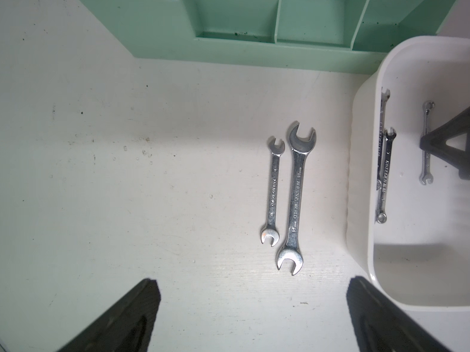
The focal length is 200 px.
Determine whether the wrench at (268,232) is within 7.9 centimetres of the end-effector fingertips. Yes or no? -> No
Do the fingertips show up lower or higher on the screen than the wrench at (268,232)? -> Lower
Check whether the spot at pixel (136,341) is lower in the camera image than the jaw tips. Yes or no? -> Yes
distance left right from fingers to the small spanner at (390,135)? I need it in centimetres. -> Right by 17.0 centimetres
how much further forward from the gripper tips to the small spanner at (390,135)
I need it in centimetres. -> Roughly 18.3 centimetres
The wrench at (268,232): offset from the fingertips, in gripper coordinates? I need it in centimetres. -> Right by 1.6 centimetres; down by 8.3 centimetres; forward by 12.7 centimetres
